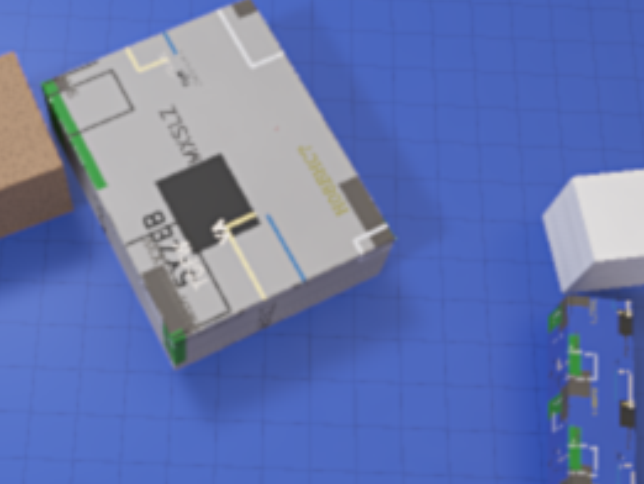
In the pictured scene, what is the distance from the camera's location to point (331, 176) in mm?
676

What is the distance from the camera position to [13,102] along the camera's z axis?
664mm

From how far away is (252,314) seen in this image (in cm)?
65.2

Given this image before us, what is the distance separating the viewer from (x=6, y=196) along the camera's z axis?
0.650 metres

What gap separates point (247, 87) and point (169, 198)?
0.321 feet

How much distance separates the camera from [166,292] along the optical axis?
630 mm

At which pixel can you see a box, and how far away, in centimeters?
(590, 443), 65.0 centimeters

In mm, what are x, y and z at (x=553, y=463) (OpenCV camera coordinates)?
(150, 143, 670)

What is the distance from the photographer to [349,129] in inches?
30.11

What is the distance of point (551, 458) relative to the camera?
676 millimetres

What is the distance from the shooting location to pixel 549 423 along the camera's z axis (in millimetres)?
691

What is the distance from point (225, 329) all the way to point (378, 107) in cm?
22.4

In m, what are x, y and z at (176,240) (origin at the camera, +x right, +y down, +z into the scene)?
(-0.092, -0.001, 0.644)
